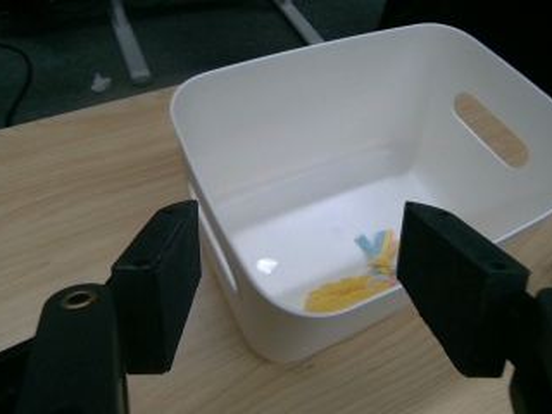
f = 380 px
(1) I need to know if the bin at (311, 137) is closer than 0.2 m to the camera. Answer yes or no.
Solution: No.
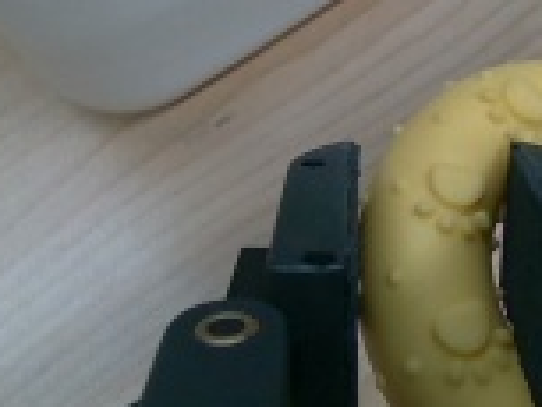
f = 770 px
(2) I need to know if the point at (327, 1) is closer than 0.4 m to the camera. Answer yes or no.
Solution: Yes.
